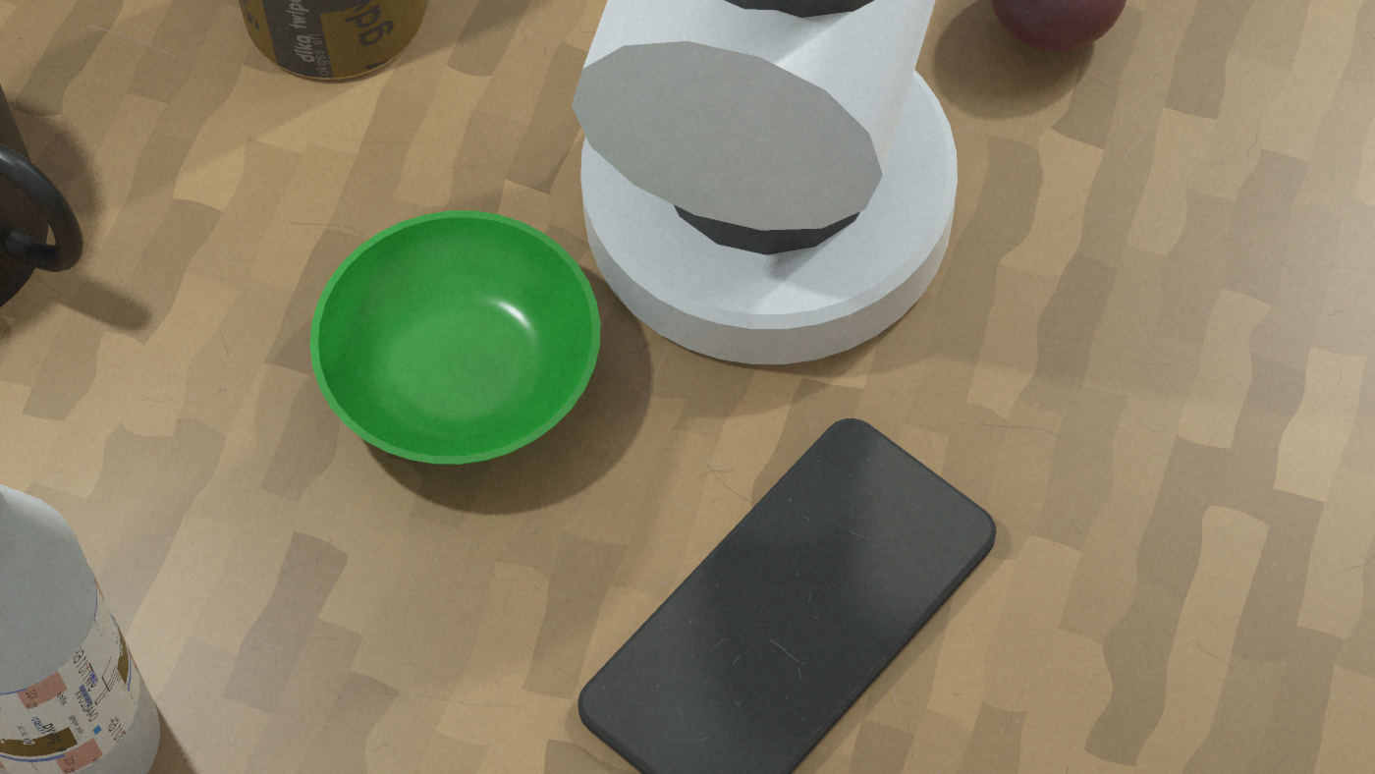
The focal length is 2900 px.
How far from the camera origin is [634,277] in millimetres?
1071

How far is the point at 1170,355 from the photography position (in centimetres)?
108.9

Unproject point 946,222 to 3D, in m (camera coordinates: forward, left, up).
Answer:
(1.081, -0.097, 0.061)

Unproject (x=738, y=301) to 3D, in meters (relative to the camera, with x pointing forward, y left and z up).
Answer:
(1.062, -0.019, 0.032)

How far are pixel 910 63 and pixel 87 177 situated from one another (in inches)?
13.64

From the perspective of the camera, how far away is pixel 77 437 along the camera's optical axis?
1.080m

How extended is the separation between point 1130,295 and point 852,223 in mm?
113

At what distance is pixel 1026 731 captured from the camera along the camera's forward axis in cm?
101.9

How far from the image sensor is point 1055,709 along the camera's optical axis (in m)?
1.022

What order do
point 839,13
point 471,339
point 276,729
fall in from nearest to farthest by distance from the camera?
point 839,13, point 276,729, point 471,339

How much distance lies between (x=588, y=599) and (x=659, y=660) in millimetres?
39

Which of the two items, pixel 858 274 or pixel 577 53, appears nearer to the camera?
pixel 858 274

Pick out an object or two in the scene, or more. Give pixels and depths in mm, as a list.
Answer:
- phone (790, 613): 1032 mm

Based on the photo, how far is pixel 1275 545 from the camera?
1.051 m

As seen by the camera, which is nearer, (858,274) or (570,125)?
(858,274)

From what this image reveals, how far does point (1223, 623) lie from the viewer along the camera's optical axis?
103.7cm

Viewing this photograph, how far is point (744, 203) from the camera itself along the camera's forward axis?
39.71 inches

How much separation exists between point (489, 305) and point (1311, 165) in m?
0.324
